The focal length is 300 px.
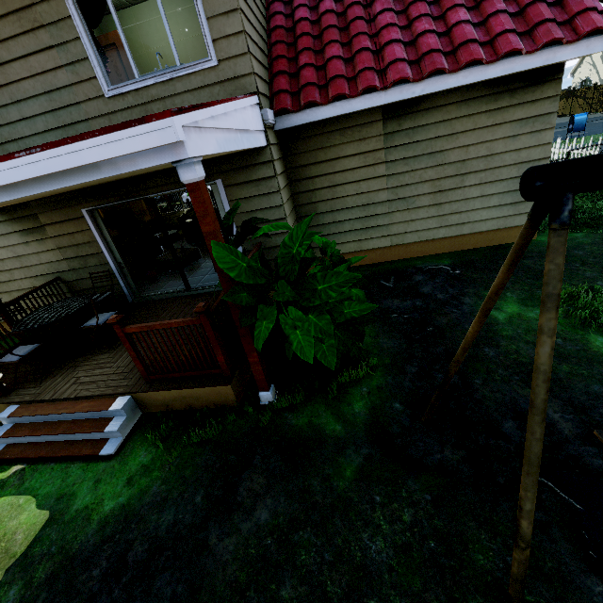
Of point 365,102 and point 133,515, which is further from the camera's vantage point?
point 365,102

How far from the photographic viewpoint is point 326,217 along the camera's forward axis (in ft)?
21.8

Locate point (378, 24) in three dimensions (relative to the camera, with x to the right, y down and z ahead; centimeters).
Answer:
(138, -498, 543)

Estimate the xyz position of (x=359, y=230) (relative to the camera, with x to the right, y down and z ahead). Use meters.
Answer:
(1.29, -1.59, 6.72)

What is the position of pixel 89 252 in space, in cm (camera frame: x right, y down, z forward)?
(-450, -105, 641)

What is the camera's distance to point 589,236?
5.99 metres

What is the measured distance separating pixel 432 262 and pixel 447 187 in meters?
1.51

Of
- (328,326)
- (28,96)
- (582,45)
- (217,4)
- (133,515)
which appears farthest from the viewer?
(28,96)

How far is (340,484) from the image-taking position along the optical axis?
9.06 feet

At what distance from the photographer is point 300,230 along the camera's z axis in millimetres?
2387

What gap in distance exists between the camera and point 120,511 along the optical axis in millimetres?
2969

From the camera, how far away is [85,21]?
459 centimetres

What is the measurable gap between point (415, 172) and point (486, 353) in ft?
12.9

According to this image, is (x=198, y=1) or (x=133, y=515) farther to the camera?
(x=198, y=1)

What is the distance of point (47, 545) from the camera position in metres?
2.81

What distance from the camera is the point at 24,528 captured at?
9.89 feet

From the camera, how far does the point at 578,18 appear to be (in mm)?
4543

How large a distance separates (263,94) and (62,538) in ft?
20.8

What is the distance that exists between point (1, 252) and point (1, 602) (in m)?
6.88

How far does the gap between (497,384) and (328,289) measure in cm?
242

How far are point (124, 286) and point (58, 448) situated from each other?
374cm

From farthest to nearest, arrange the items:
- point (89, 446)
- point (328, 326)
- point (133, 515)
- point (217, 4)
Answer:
1. point (217, 4)
2. point (89, 446)
3. point (133, 515)
4. point (328, 326)

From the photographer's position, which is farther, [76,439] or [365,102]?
[365,102]
